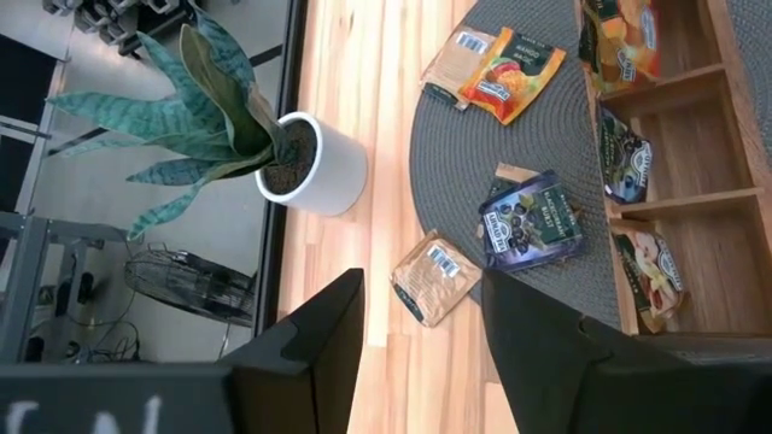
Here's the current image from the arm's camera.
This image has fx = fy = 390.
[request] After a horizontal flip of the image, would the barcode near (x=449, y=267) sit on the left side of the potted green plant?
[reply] Yes
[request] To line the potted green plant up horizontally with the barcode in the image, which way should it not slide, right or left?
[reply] Left
